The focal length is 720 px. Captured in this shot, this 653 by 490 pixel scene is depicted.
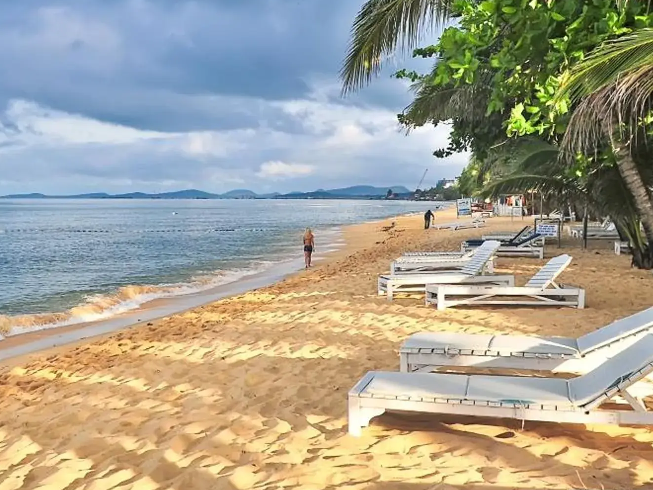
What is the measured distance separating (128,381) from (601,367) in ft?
14.1

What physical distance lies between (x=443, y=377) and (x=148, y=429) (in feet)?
7.16

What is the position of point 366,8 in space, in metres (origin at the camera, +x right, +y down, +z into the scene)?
(0.60, -3.72, 11.64)

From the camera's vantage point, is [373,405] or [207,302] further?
[207,302]

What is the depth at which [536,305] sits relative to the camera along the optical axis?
10.6 metres

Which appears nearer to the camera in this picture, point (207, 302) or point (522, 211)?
point (207, 302)

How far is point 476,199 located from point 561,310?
132 ft

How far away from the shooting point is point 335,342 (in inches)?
320

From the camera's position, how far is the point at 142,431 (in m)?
5.21

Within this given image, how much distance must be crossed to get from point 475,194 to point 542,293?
21280 millimetres

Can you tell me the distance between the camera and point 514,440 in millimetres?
4697

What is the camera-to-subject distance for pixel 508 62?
23.7 feet

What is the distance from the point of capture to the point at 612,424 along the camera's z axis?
4.64m

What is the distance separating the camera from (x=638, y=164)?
13759 mm

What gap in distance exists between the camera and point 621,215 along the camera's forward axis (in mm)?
15270

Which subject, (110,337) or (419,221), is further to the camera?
(419,221)

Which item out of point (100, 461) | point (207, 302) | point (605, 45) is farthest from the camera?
point (207, 302)

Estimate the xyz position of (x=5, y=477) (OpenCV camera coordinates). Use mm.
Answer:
(-2083, 1504, 4465)

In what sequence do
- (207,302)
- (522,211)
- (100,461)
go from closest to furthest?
1. (100,461)
2. (207,302)
3. (522,211)

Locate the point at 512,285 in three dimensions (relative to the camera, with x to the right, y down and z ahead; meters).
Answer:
(2.76, 0.62, 11.30)

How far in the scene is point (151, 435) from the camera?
5.11 metres

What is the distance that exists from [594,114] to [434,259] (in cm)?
859

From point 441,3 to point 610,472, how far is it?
28.0ft
